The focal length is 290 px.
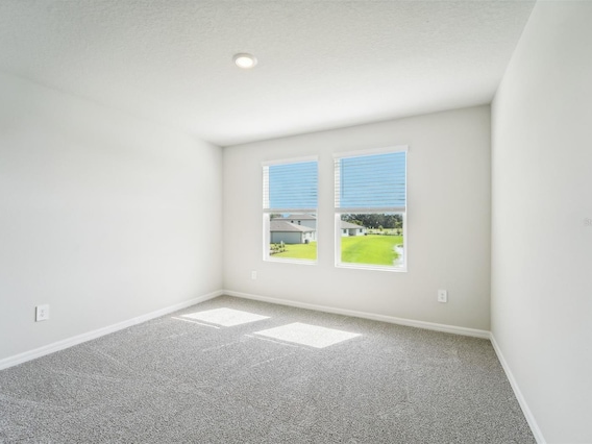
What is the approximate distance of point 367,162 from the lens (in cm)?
355

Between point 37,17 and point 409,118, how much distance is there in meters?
3.25

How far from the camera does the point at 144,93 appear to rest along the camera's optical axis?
8.74 ft

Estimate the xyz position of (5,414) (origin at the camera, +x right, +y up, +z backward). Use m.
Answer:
(-1.77, -1.17, -1.71)

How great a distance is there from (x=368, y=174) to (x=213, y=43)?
2264mm

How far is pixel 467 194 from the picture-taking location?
3052 mm

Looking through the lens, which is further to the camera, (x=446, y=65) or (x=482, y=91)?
(x=482, y=91)

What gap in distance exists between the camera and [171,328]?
312 centimetres

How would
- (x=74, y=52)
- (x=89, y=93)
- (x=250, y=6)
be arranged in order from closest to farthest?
(x=250, y=6)
(x=74, y=52)
(x=89, y=93)

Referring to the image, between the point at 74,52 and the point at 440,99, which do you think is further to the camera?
the point at 440,99

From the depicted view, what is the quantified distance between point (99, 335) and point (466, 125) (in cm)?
432

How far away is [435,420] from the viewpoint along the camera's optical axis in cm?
175

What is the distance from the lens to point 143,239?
132 inches

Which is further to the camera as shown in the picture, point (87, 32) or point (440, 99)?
point (440, 99)

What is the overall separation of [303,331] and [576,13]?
2963 millimetres

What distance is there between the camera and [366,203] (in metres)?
3.56

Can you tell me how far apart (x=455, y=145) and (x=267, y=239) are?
8.65 feet

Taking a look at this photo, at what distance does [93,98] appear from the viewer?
109 inches

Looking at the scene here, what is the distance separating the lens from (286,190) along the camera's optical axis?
411 cm

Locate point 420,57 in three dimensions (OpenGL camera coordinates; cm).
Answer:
(90, 119, -213)

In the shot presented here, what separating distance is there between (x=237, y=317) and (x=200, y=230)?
1.38 metres

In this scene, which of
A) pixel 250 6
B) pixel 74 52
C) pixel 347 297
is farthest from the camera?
pixel 347 297

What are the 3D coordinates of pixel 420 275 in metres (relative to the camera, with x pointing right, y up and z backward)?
(1.38, -0.60, -3.27)
